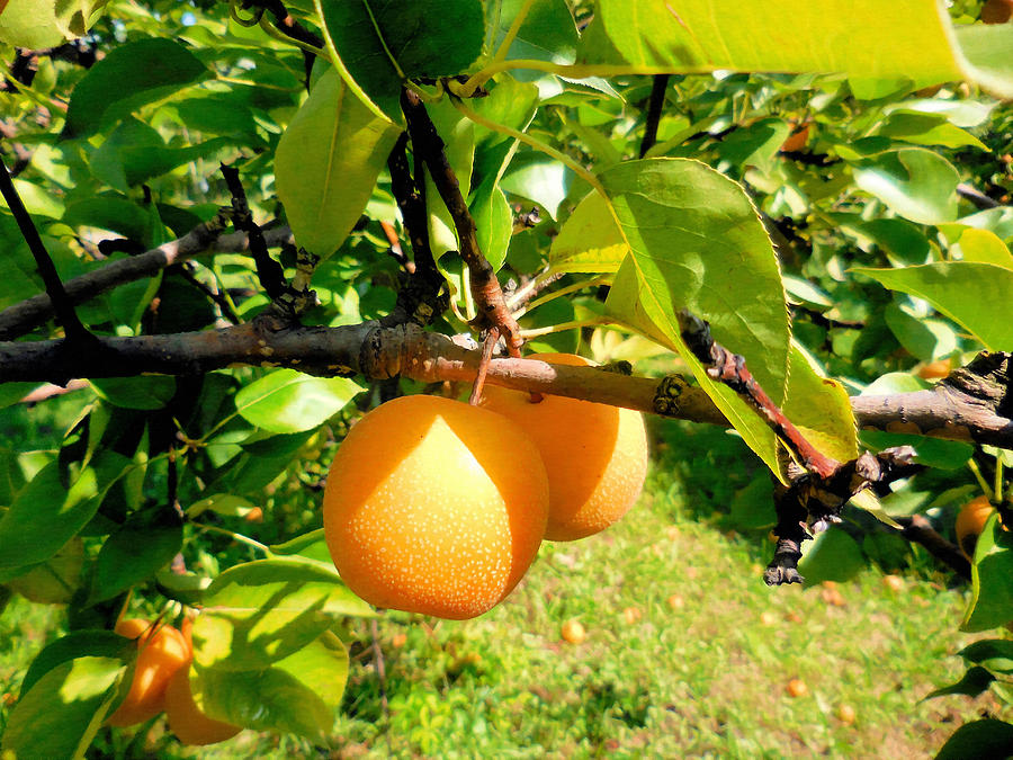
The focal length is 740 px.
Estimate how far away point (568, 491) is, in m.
0.278
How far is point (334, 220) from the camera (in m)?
0.243
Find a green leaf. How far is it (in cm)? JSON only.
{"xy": [702, 276], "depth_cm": 17.9}
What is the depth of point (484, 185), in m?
0.270
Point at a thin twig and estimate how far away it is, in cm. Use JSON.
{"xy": [462, 222], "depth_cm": 22.1}
